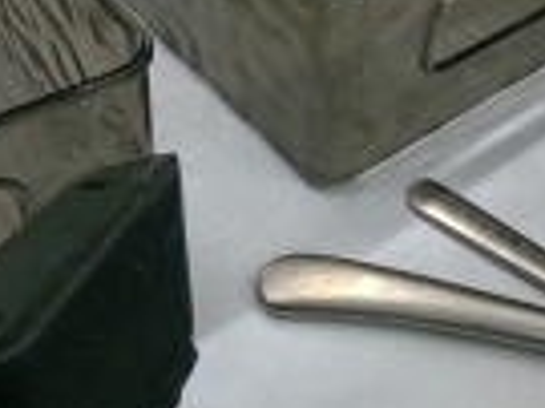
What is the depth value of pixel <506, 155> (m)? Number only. 0.279
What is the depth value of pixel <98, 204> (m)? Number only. 0.089
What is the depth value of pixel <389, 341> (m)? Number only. 0.236
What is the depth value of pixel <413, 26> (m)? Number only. 0.234
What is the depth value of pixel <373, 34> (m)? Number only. 0.225
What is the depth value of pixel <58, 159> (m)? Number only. 0.195
